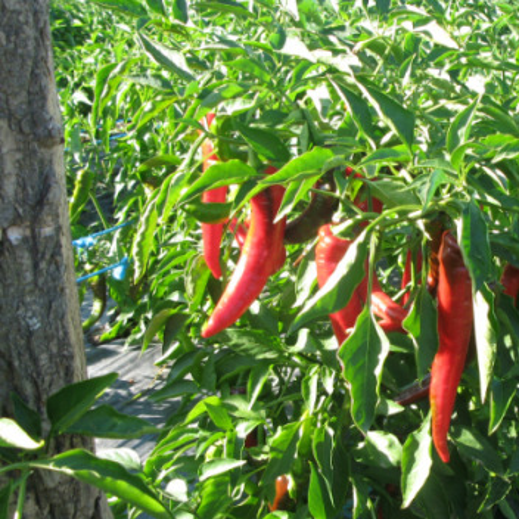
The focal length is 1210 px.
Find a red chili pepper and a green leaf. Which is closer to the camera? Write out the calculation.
Red chili pepper: at (448, 338), depth ~ 82.4 cm
Green leaf: at (109, 481), depth ~ 67.0 cm
Compare the depths: 67.0 < 82.4
Answer: green leaf
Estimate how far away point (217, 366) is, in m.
1.02
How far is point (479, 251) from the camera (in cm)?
71.6
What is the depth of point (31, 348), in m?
0.74
